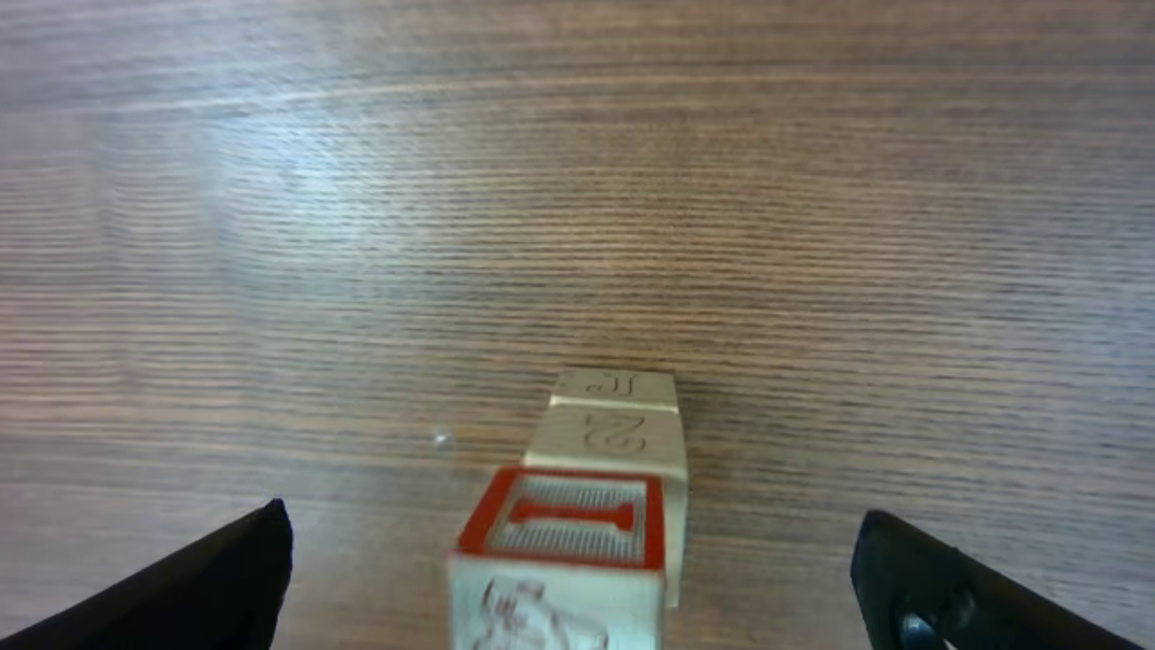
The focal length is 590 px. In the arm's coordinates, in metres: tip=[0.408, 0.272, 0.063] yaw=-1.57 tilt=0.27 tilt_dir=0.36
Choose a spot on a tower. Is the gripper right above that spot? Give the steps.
Tower: at (569, 524)
Spot straight below the gripper: (570, 538)
Gap right in the picture ≈ 0.000 m
Gap up in the picture ≈ 0.006 m
Picture right, in the arm's axes = (cos(yaw), sin(yaw)) = (cos(-1.57), sin(-1.57)) = (0.001, -1.000)
Picture up, in the arm's axes = (-sin(yaw), cos(yaw)) = (1.000, 0.001)
Move = gap right × picture right + gap up × picture up = 0.000 × (0.001, -1.000) + 0.006 × (1.000, 0.001) = (0.006, 0.000) m
Target = tip + move = (0.408, 0.272) + (0.006, 0.000) = (0.414, 0.272) m
Length of the move = √(0.006² + 0.000²) = 0.006 m
Lined up (within 0.02 m)? 0.006 < 0.02, so yes
